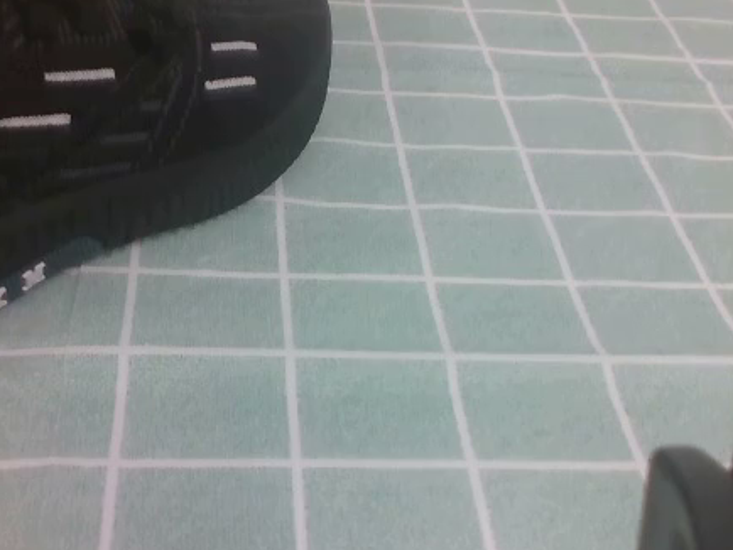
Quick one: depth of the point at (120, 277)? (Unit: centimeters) 32.0 centimetres
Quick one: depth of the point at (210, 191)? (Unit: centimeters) 33.6 centimetres
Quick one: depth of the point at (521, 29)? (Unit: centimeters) 47.4 centimetres
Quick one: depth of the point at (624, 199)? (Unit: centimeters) 38.1 centimetres
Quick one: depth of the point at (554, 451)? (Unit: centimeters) 28.4 centimetres
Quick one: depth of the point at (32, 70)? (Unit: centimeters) 28.4 centimetres
